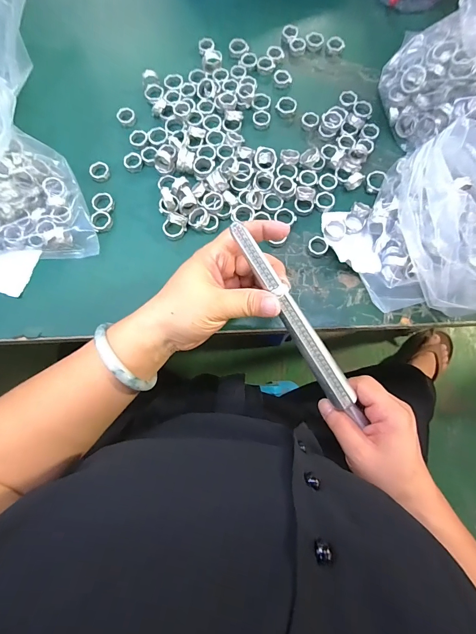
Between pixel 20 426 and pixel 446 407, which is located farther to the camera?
pixel 446 407

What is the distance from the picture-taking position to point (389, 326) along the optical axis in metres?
0.322

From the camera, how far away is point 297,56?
0.405 meters

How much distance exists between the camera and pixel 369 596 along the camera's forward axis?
6.32 inches

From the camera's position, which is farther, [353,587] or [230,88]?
[230,88]

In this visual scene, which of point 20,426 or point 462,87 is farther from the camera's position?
point 462,87

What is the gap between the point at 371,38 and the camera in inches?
16.67

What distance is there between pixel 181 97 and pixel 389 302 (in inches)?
13.11

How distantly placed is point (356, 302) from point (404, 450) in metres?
0.139

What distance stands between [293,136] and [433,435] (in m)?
1.025

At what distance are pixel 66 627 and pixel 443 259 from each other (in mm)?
318

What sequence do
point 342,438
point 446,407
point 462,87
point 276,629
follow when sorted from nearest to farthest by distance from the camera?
1. point 276,629
2. point 342,438
3. point 462,87
4. point 446,407

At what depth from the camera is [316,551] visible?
6.41 inches

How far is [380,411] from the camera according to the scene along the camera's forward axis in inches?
10.78

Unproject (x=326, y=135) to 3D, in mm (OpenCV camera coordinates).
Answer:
(101, -208, 373)

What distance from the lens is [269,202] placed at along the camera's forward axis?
14.12 inches

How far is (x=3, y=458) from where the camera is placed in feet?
0.787

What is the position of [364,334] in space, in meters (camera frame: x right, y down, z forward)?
(0.403, 0.055, 1.039)

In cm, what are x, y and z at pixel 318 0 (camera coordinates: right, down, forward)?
(10.8, -42.7, 44.0)

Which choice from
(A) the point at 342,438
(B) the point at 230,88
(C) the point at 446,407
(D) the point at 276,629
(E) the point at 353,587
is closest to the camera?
(D) the point at 276,629

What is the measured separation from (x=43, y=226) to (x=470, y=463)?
1.219 meters

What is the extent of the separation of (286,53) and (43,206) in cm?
34.5

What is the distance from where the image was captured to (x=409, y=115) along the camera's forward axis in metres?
0.356
